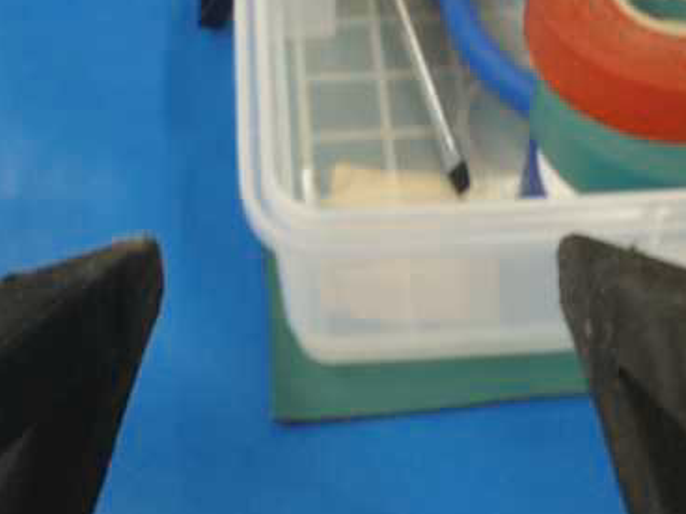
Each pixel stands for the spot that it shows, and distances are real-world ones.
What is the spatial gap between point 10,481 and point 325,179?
0.24m

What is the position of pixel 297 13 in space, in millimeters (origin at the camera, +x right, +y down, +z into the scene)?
(-14, -77, 381)

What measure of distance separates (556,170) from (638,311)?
0.19 meters

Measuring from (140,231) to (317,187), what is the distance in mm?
53

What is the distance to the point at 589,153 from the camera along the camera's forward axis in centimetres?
29.4

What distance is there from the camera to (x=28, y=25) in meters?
0.40

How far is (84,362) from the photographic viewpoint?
12.7 cm

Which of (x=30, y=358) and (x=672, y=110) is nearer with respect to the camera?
(x=30, y=358)

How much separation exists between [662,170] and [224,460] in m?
0.13

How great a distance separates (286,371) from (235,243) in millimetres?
45

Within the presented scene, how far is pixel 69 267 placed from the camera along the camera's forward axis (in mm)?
137

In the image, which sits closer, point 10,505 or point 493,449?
point 10,505

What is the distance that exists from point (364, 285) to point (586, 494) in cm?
7.9

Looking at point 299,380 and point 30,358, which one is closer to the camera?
point 30,358

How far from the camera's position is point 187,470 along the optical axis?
1.010ft

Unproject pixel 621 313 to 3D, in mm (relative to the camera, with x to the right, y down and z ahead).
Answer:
(30, 6, 130)

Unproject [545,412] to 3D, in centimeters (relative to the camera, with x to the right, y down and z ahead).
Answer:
(5.3, 4.1, 31.6)

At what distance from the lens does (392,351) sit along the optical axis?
31.8 centimetres

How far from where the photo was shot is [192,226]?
1.148ft

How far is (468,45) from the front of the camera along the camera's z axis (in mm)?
373

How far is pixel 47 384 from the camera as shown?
0.12 meters
